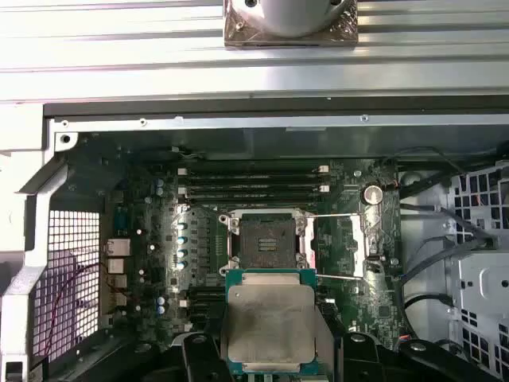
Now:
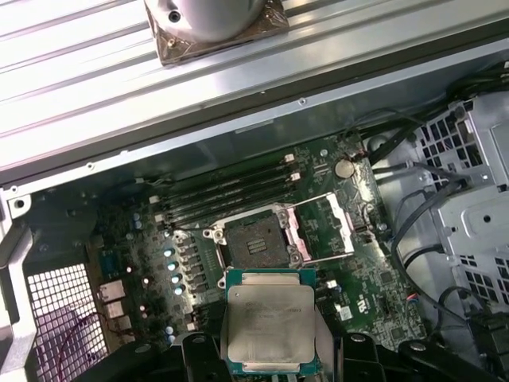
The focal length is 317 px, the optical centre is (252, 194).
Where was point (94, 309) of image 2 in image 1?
[97, 260]
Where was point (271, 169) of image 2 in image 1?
[302, 175]
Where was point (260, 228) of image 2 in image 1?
[275, 229]
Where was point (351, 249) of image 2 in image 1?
[360, 274]
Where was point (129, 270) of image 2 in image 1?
[139, 232]
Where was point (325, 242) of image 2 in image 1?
[334, 260]
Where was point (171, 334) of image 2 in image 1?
[161, 305]
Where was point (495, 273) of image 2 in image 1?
[494, 338]
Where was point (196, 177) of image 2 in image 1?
[228, 161]
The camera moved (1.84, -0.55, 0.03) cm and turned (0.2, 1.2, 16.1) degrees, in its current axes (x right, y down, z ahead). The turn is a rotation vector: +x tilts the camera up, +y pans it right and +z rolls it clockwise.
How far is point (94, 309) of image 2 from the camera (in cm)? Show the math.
Match in image 1: (97, 260)
Lens distortion: small
Corrected for the turn = (97, 260) rotated by (-0.2, -1.2, -16.1) degrees = (114, 304)
Shift in x = 114 - 94 = 20 px
Pixels from centre = 114 - 252 = -138 px
Depth = (focal length × move right - pixels from centre × move ahead) / shift = (317 × 1.84 - (-138) × 0.03) / 20 = (583.28 - (-4.14)) / 20 = 587.42 / 20 = 29.4 cm
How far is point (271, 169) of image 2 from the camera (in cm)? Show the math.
Match in image 1: (302, 175)
Lens distortion: small
Corrected for the turn = (302, 175) rotated by (-0.2, -1.2, -16.1) degrees = (288, 164)
Shift in x = 288 - 271 = 17 px
Pixels from centre = 288 - 252 = 36 px
Depth = (focal length × move right - pixels from centre × move ahead) / shift = (317 × 1.84 - 36 × 0.03) / 17 = (583.28 - 1.08) / 17 = 582.2 / 17 = 34.2 cm
